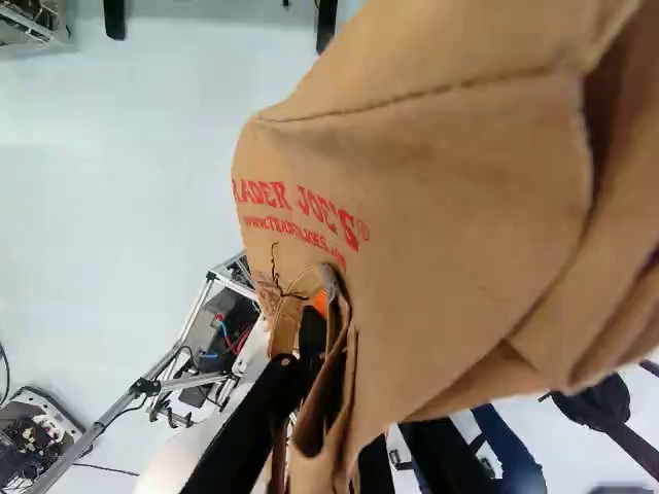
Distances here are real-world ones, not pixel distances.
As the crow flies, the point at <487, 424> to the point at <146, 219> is 1.88 meters.
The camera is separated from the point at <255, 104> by 1.05 meters.
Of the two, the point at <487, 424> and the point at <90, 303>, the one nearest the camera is the point at <487, 424>.
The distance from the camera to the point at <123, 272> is 1.25 meters.
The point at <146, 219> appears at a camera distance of 1.19 meters.
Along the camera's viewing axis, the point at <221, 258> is 1.23 meters out.
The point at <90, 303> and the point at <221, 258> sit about 0.79 meters from each other.
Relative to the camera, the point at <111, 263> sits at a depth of 1.24 meters.
